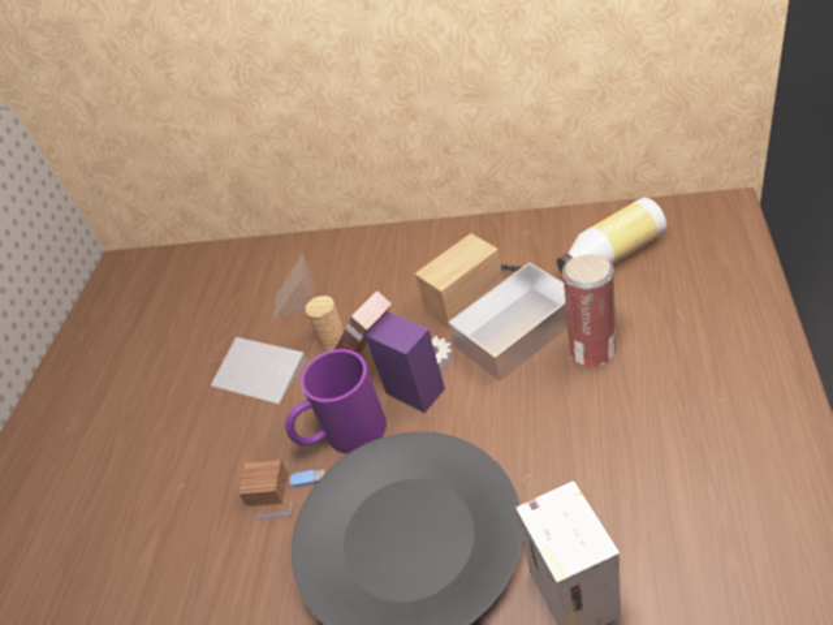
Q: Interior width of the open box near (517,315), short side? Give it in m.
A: 0.080
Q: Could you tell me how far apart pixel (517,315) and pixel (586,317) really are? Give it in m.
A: 0.150
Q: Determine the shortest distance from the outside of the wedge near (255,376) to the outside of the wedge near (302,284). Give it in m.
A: 0.055
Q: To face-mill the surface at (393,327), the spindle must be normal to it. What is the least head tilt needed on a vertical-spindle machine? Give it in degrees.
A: 0
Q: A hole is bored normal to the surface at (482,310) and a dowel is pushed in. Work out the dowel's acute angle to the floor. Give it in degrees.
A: 0
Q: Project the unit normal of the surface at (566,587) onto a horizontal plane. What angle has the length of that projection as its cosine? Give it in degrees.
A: 0
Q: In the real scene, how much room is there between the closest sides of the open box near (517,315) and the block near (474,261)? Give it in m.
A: 0.022
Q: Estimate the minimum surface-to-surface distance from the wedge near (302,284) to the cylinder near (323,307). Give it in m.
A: 0.054
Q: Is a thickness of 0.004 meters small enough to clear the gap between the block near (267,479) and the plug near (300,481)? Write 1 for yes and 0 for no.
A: 1
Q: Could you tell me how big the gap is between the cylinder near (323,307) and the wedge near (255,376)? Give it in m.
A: 0.026
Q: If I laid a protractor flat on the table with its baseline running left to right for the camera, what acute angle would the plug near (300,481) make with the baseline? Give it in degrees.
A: 5
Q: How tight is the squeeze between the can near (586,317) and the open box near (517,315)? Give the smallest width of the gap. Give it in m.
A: 0.022
